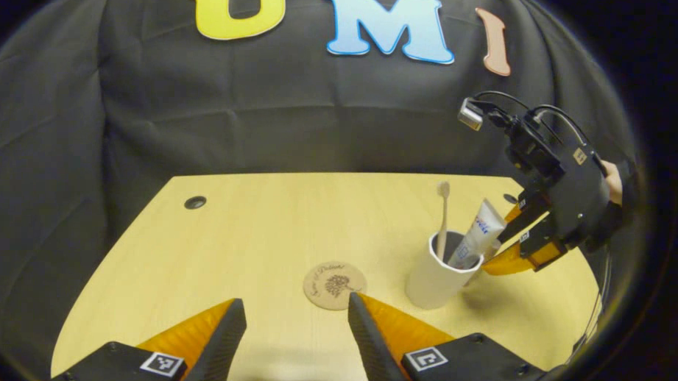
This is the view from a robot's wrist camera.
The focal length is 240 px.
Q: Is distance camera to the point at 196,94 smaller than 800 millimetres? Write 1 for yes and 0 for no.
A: 1
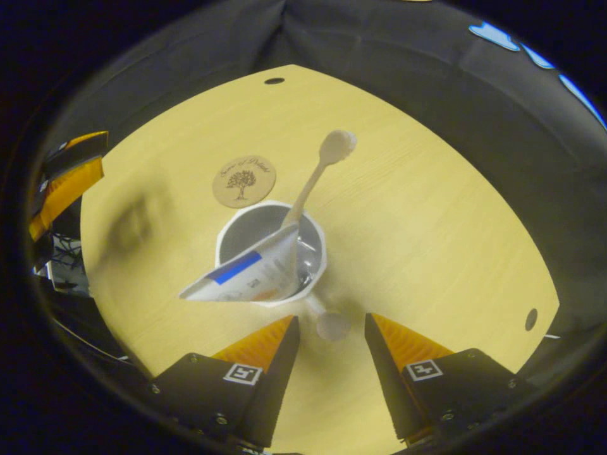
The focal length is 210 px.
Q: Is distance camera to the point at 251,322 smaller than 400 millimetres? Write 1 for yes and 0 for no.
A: 1
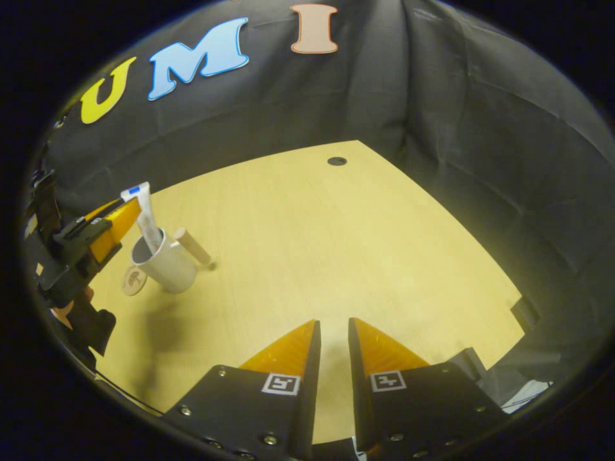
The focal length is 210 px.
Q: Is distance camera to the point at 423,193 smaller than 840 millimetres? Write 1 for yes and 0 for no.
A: 1
